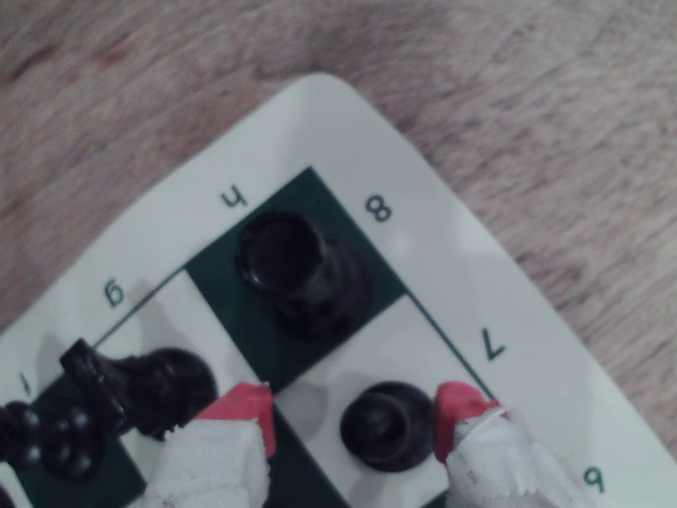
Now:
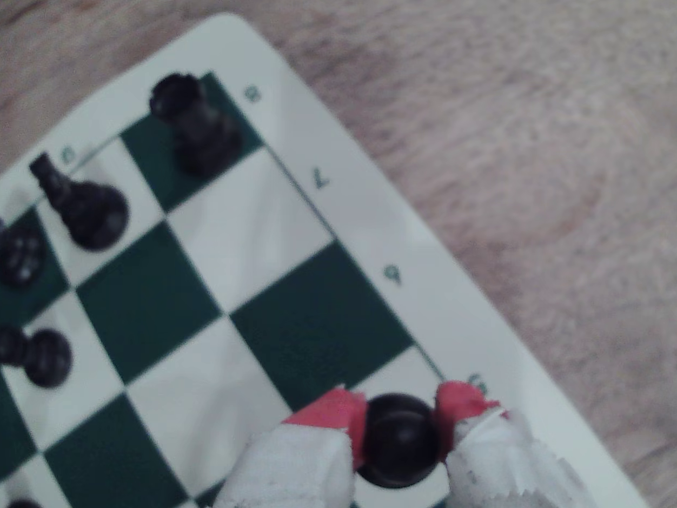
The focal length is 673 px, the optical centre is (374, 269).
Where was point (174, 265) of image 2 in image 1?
[290, 467]
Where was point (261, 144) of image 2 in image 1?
[401, 291]
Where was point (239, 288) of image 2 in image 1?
[386, 501]
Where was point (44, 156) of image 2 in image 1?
[79, 348]
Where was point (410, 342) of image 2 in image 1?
out of view
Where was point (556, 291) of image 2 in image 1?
out of view
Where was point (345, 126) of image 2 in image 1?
[517, 260]
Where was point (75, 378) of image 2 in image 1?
out of view
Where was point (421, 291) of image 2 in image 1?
[625, 494]
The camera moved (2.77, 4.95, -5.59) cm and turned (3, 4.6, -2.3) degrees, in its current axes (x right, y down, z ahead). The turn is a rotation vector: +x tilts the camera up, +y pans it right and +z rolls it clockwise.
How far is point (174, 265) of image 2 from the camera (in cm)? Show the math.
Same point in image 1: (290, 467)
Lens distortion: too large to triangulate
Depth ≈ 18.8 cm
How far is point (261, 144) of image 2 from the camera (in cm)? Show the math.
Same point in image 1: (401, 291)
Lens distortion: small
Corrected for the turn = (401, 291) rotated by (-3, -4.6, 2.3) degrees = (345, 326)
Disparity in y = 326 - 144 = 182 px
Pixels from centre = 326 - 269 = 57 px
Depth = (focal length * move down - pixels from centre * move ahead) / disparity = (673 * 4.95 - 57 * (-5.59)) / 182 = (3331.35 - (-318.63)) / 182 = 3649.98 / 182 = 20.1 cm
